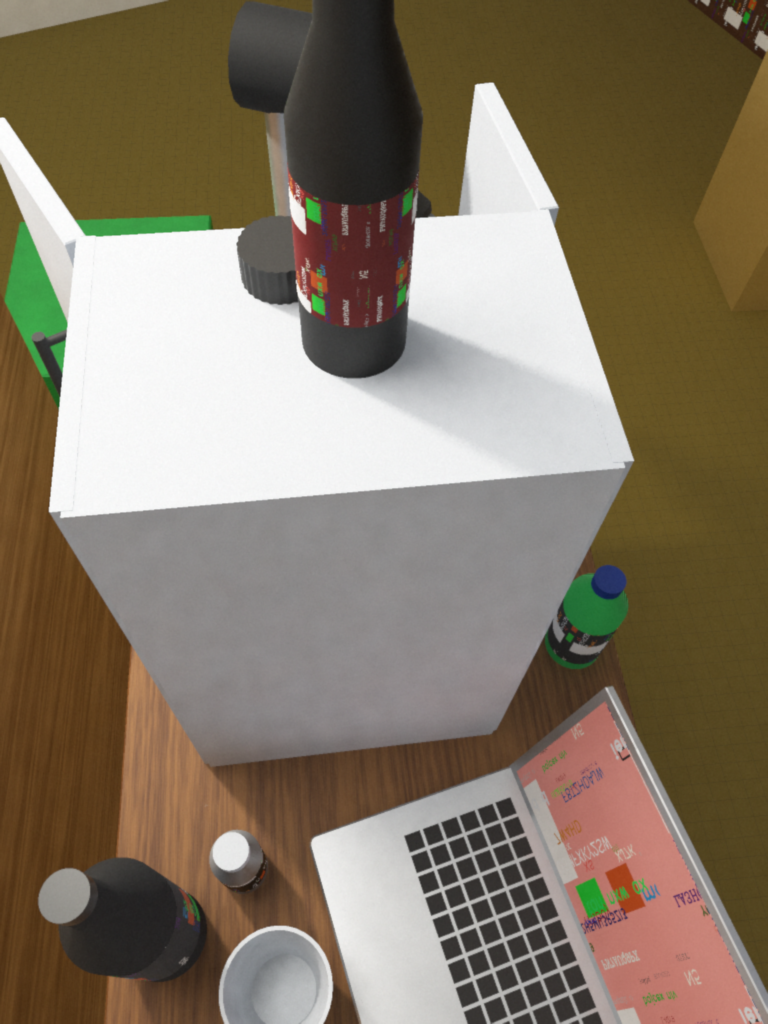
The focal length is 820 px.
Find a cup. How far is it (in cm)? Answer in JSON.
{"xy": [276, 980], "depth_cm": 72.4}
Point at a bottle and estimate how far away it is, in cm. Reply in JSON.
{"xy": [238, 861], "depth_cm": 68.6}
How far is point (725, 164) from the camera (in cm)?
233.7
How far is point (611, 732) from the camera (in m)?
0.669
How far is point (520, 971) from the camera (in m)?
0.726
